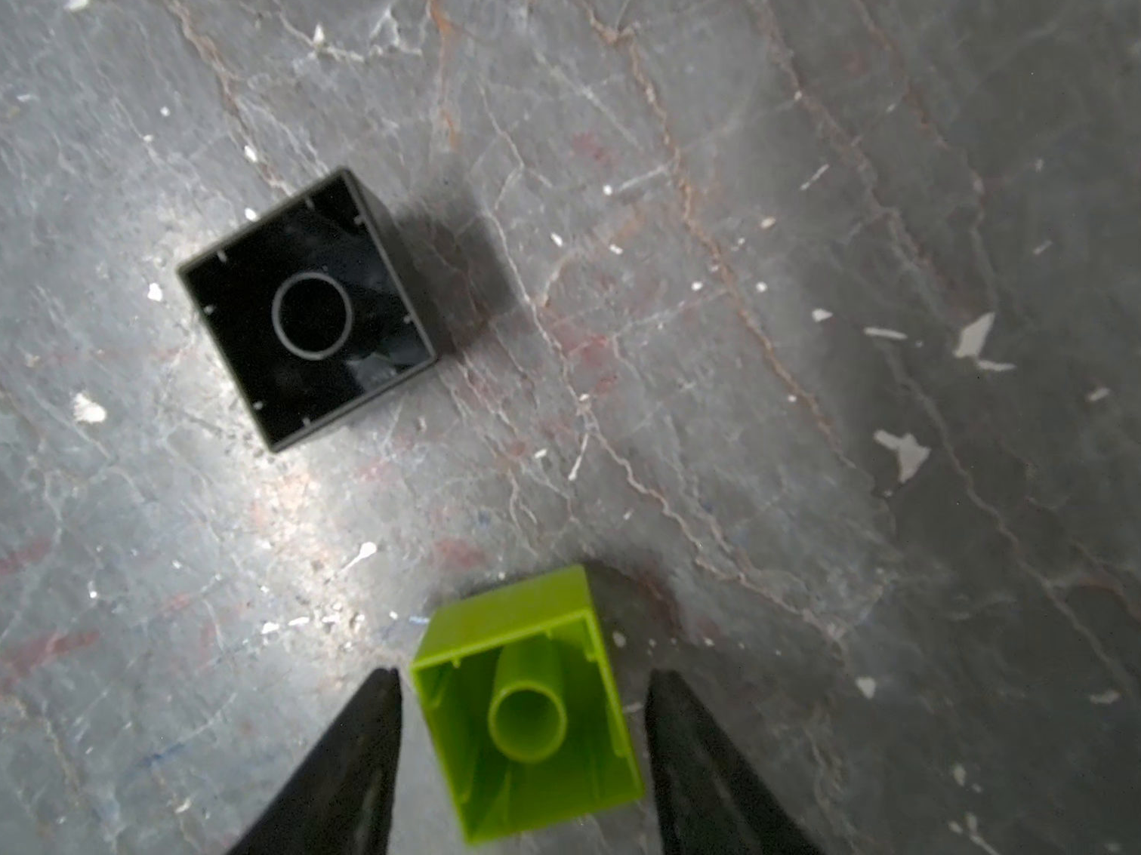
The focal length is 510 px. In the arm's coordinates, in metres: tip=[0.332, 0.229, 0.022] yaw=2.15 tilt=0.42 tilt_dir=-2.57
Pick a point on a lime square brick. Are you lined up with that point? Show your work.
Lime square brick: at (528, 705)
Where the gripper would land: (536, 692)
Gap right in the picture: about -0.002 m
Gap up in the picture: about -0.003 m
Picture right, in the arm's axes = (cos(yaw), sin(yaw)) = (cos(2.15), sin(2.15)) = (-0.547, 0.837)
Picture up, in the arm's axes = (-sin(yaw), cos(yaw)) = (-0.837, -0.547)
Move = gap right * picture right + gap up * picture up = -0.002 * (-0.547, 0.837) + (-0.003) * (-0.837, -0.547) = (0.004, 0.000) m
Goal = tip + move = (0.332, 0.229) + (0.004, 0.000) = (0.336, 0.229) m
Length of the move = sqrt(0.004^2 + 0.000^2) = 0.004 m
Lined up (within 0.02 m)? 0.004 < 0.02, so yes
